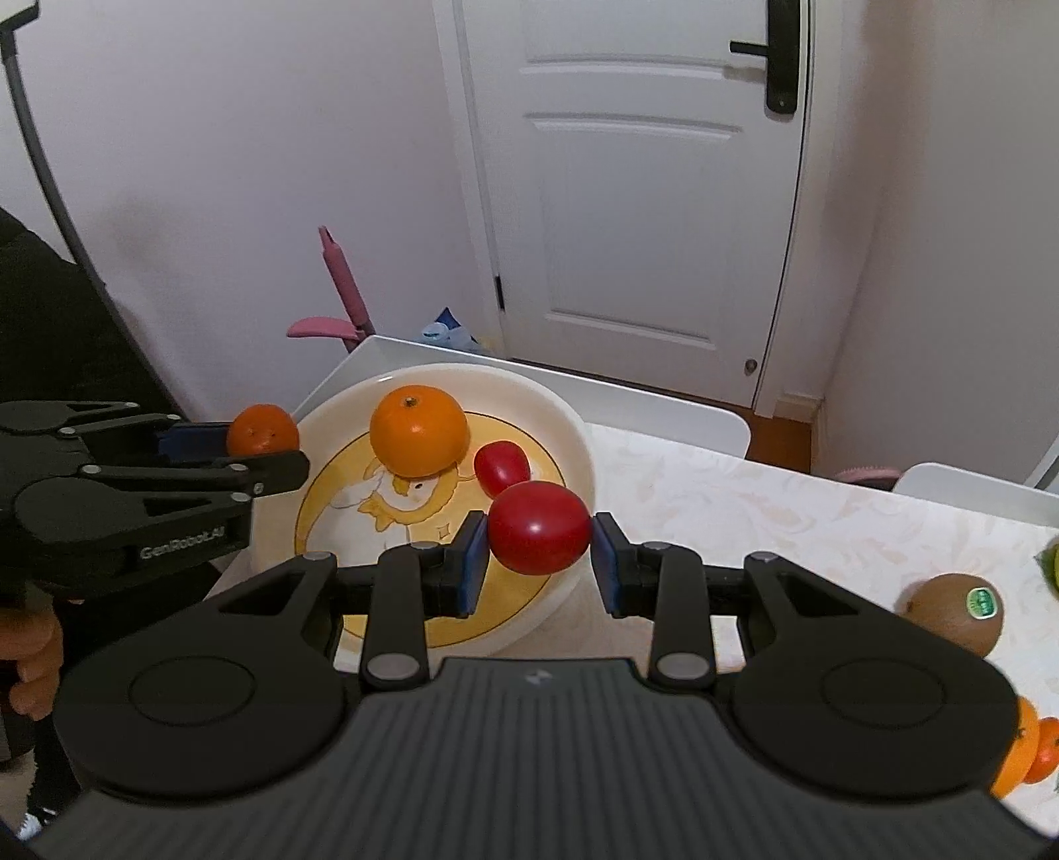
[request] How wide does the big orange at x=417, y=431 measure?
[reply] 5.7 cm.
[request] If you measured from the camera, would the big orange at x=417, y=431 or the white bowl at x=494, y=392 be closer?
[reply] The big orange.
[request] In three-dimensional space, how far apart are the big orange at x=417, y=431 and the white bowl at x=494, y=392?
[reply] 6.4 cm.
